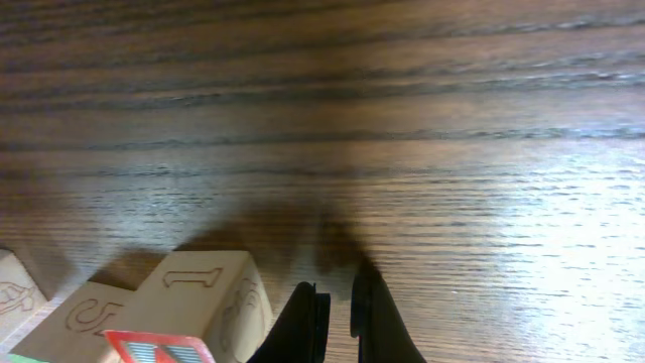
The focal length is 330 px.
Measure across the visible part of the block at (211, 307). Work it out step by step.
Physical size ≈ 4.2 cm
Edges: (125, 307), (269, 307)
Apparent size = 269 - 125 = 144 px
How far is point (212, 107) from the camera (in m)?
0.080
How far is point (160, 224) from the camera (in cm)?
10.3
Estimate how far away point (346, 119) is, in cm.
7.5
